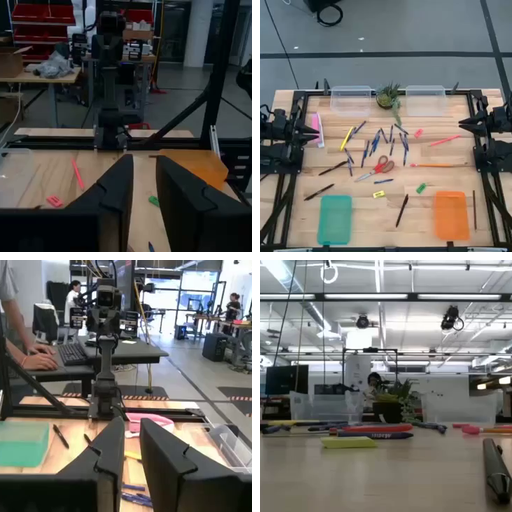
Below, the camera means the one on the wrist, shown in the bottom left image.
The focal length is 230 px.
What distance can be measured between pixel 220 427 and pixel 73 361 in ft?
2.64

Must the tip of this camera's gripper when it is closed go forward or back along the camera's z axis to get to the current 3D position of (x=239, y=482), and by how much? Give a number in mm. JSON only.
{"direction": "back", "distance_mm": 70}

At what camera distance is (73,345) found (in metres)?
1.51

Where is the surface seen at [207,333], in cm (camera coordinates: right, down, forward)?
(175.0, -112.6, 501.6)

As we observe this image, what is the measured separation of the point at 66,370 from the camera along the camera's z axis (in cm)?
115.3

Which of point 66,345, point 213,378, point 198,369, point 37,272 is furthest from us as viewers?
point 37,272

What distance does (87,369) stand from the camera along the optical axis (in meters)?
1.18

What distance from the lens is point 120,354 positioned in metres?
1.22

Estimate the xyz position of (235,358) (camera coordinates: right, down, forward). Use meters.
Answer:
(2.150, -0.544, 4.605)

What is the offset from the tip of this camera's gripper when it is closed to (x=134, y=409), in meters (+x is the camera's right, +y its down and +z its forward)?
(0.026, 0.073, 0.784)

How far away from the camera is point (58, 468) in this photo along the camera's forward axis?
583mm

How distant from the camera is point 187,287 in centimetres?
553.6

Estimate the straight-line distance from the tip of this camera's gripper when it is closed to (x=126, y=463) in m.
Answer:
0.55

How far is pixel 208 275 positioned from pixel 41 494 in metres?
6.30

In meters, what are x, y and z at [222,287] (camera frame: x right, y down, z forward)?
(2.177, -2.237, 5.291)

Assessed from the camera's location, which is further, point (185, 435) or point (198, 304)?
point (198, 304)

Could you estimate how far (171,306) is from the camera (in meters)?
5.65

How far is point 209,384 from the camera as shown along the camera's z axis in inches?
142.40

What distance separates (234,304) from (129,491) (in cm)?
508.7

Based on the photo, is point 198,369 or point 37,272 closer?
point 198,369

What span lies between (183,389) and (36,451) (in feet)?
9.88

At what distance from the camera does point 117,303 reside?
0.61 m

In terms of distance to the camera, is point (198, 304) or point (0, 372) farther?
point (198, 304)

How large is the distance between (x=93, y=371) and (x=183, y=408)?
1.611 ft

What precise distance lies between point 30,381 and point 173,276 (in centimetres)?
550.7

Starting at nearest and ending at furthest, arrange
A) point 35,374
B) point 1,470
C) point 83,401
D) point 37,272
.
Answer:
point 1,470, point 83,401, point 35,374, point 37,272

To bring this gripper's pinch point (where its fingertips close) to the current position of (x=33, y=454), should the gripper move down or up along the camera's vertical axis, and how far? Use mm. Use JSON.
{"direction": "down", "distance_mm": 157}
